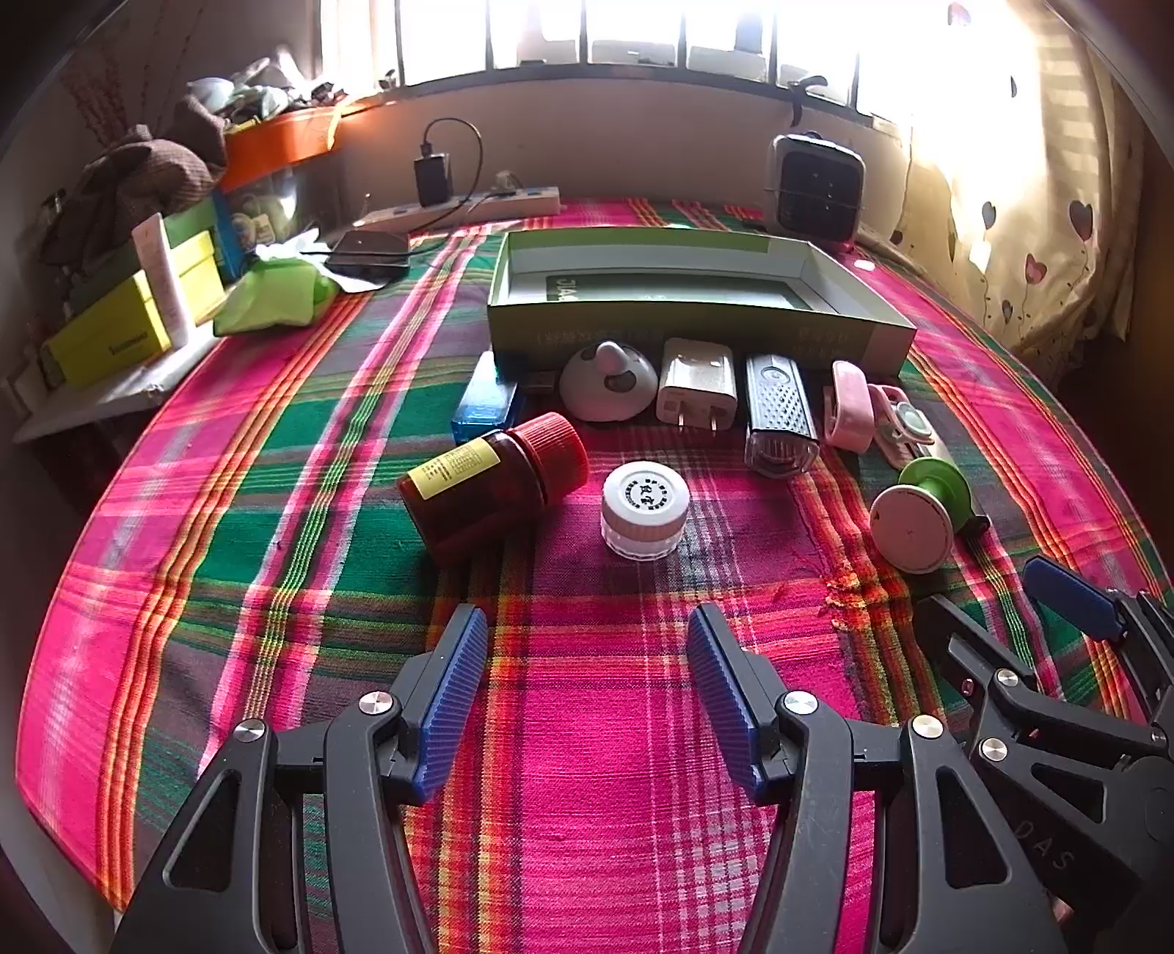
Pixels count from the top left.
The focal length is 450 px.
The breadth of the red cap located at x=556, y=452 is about 1.6 cm.
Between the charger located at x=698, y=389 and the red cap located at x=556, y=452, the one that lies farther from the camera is the charger.
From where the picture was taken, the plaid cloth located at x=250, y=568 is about 13.7 cm away.
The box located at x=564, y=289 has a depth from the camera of 27.7 cm.
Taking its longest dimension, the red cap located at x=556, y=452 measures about 2.6 cm.
